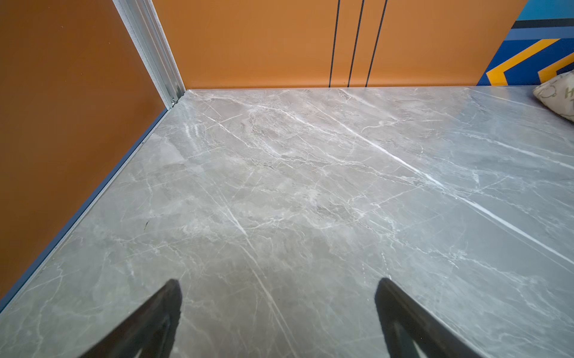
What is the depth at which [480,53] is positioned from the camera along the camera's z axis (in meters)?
0.350

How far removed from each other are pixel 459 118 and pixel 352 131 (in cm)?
15.7

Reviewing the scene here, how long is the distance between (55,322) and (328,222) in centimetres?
23.9

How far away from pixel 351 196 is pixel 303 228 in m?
0.065

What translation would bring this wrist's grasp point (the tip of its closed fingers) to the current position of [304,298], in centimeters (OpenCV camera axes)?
(1.9, 4.0, 6.4)

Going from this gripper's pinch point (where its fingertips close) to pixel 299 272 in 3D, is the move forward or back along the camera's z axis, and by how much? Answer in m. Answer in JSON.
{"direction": "forward", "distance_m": 0.077}

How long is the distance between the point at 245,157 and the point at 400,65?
340mm

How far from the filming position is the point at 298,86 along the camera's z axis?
425 millimetres

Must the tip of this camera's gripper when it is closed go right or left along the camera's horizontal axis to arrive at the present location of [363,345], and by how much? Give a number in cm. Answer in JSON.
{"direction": "right", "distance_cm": 5.7}

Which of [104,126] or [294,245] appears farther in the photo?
[104,126]

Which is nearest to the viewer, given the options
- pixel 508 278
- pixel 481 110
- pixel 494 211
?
pixel 508 278

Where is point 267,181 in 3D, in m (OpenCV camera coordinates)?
(-0.016, 0.007, 0.239)

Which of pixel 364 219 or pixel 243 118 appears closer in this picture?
pixel 364 219

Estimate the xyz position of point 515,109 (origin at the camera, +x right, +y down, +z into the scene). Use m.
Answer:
(0.347, -0.091, 0.296)

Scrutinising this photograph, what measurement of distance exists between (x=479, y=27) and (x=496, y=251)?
13.96 inches

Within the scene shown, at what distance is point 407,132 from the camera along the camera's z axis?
0.922 feet

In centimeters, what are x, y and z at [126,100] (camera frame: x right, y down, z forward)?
(-26.7, -12.2, 34.9)

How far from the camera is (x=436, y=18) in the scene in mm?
324

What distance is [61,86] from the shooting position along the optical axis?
254 millimetres

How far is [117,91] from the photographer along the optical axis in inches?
13.07

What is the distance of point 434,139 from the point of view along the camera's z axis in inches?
10.54

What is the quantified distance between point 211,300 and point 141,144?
25.2cm

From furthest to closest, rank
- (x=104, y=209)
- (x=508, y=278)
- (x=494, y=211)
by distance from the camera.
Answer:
(x=104, y=209), (x=494, y=211), (x=508, y=278)

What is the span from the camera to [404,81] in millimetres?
396

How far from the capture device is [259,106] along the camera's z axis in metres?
0.350

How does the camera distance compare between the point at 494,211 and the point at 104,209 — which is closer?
the point at 494,211

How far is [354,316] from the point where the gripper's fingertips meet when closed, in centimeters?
9.1
